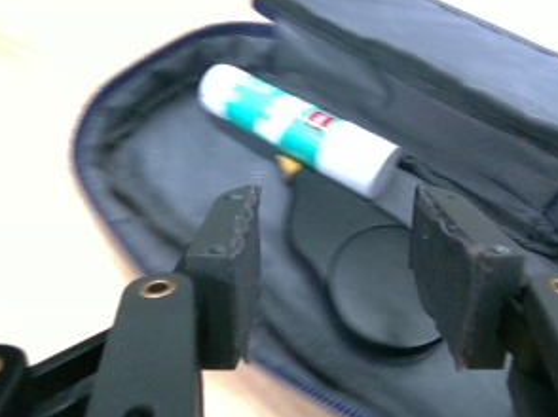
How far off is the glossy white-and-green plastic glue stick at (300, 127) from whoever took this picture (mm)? about 178mm
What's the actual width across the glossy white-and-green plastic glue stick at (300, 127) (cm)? about 2.4cm
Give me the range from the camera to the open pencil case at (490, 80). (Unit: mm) about 163mm
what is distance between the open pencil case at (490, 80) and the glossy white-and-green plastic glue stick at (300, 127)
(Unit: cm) about 7.9cm
